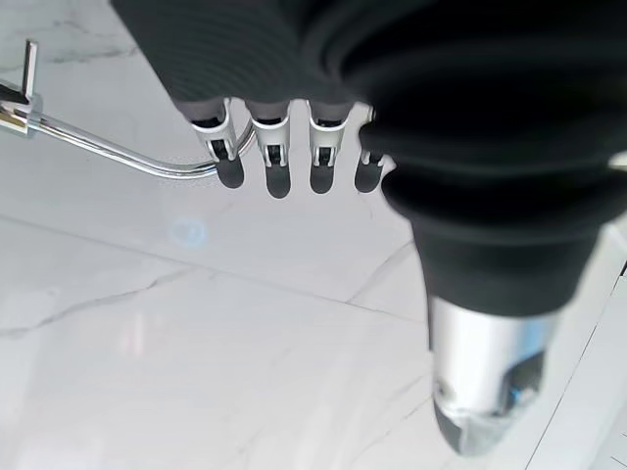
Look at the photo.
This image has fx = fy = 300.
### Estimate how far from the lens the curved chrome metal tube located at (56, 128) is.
Approximately 0.309 meters.

